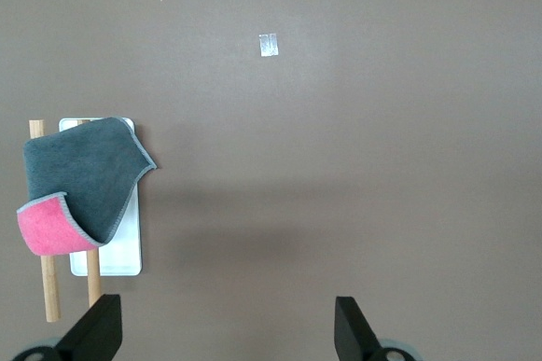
Q: Estimate the left/right move needed to align the gripper with the small white square seen at (270, 49).
A: 3.4 centimetres right
Q: To aim straight at the small white square seen at (270, 49), how far up or down in the gripper's own frame should the gripper travel?
A: 19.7 centimetres up
Q: Determine whether the white tray seen at (120, 256) is within 60 centimetres of the end-effector fingertips. Reply YES or NO.
A: YES
Q: I need the approach-axis distance from the fingertips to the small white square seen at (270, 49).
A: 36.9 centimetres
